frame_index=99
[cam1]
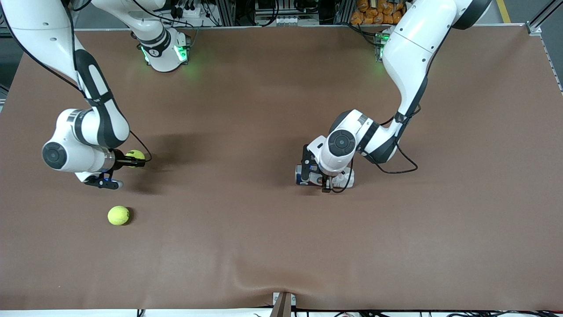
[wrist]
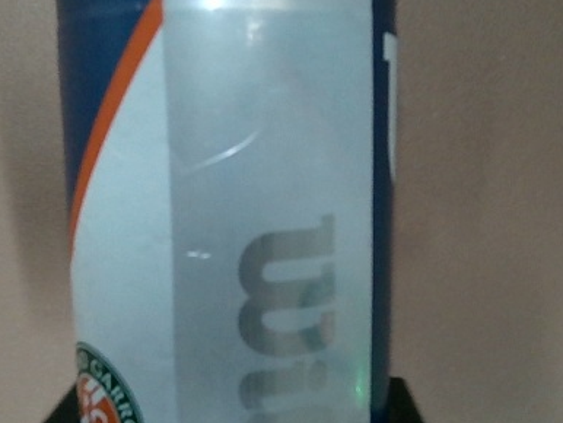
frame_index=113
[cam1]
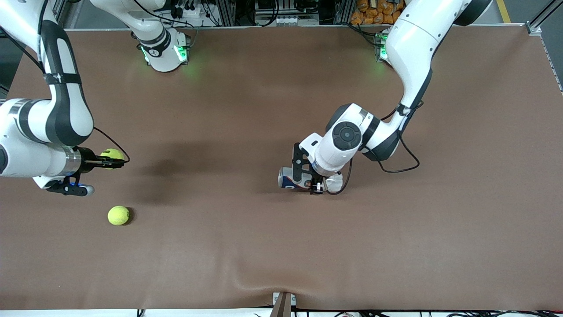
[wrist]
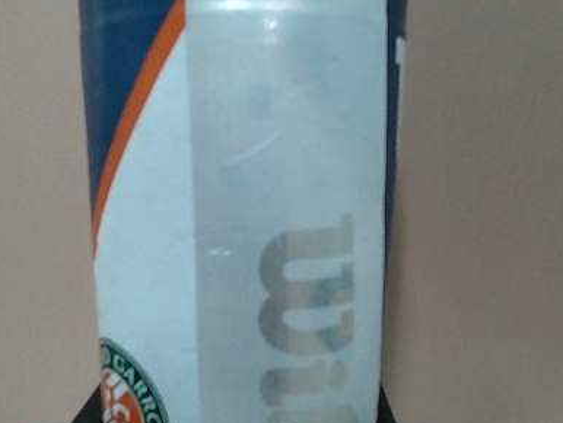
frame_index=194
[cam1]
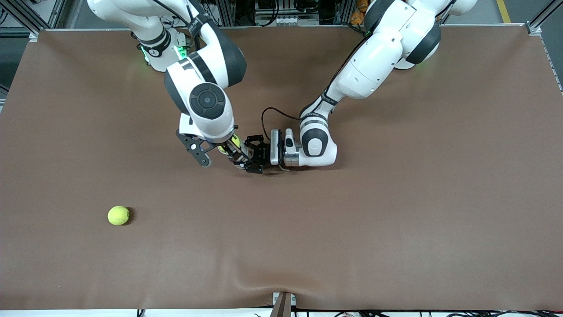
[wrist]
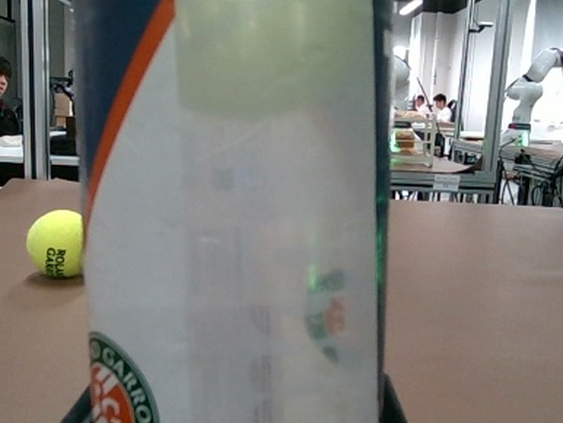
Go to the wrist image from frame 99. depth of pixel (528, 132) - 16.8 centimetres
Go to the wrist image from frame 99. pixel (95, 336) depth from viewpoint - 10.2 centimetres
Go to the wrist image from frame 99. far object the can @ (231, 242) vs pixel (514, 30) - Pixel (514, 30)
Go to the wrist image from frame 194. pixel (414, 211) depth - 103.4 centimetres
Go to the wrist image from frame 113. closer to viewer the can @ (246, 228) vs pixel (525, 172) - The can @ (246, 228)
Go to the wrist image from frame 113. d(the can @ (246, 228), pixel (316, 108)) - 2.4 centimetres
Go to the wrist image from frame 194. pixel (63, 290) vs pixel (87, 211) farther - Pixel (63, 290)
